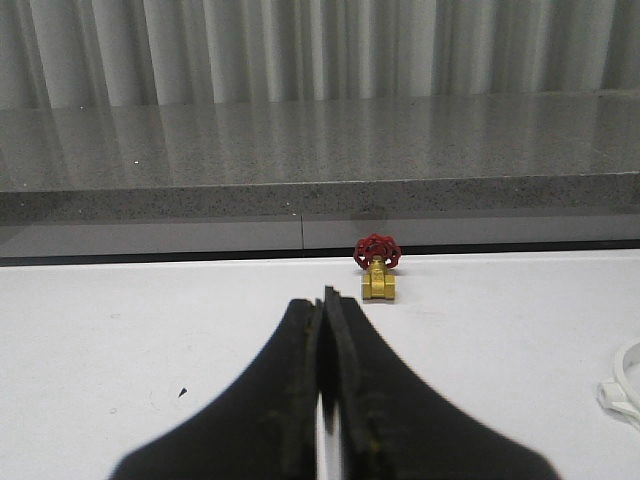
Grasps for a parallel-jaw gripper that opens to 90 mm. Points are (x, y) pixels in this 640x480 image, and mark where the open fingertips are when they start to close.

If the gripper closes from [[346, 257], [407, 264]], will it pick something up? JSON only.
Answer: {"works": false, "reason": "blocked"}

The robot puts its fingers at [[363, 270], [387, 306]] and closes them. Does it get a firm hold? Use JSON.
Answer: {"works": false, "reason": "finger_hits_object"}

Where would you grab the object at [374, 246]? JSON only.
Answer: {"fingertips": [[346, 283], [403, 281]]}

